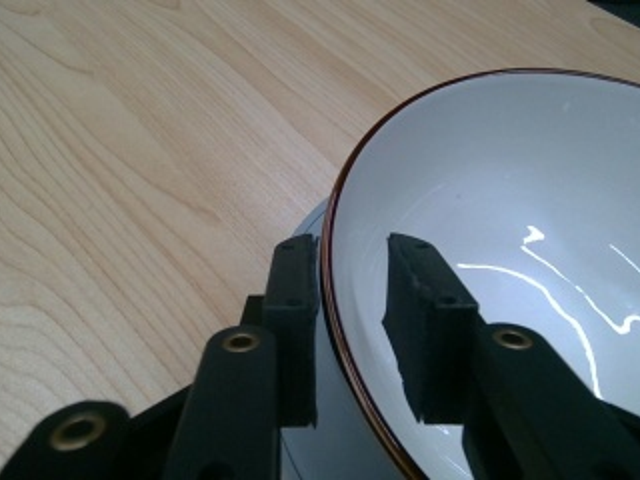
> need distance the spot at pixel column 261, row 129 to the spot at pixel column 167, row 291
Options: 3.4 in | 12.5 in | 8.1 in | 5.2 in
3.4 in
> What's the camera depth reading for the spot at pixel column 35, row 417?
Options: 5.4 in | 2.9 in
5.4 in
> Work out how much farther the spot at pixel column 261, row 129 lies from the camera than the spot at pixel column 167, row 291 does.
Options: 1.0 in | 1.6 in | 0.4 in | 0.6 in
1.6 in
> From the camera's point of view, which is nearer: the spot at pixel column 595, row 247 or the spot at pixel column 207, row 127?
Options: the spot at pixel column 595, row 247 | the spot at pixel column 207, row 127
the spot at pixel column 595, row 247
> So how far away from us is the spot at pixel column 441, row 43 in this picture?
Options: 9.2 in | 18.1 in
9.2 in
